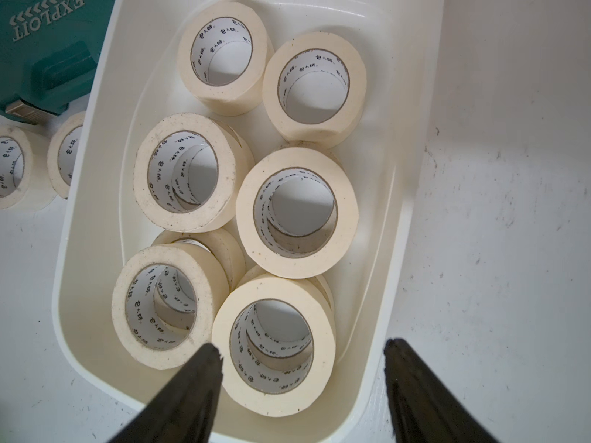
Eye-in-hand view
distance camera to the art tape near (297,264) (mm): 231
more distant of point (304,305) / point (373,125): point (373,125)
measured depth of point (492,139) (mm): 276
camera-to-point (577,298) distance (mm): 257
